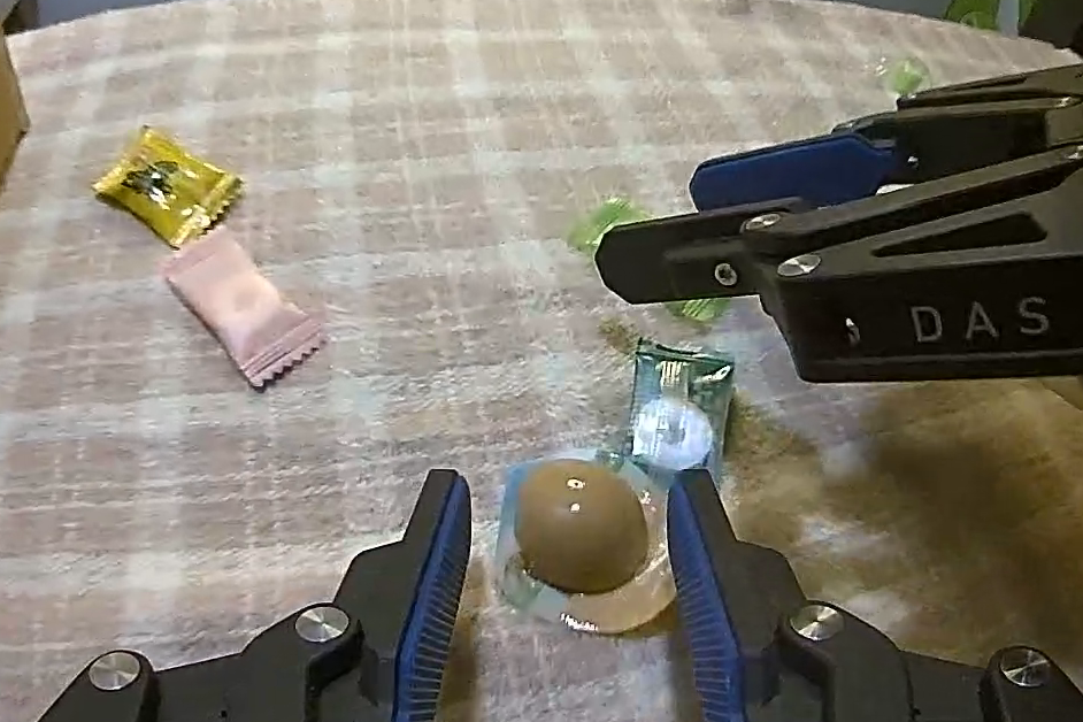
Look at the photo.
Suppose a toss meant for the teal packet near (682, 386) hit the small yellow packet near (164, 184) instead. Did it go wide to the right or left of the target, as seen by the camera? left
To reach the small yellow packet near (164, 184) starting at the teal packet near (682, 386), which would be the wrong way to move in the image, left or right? right
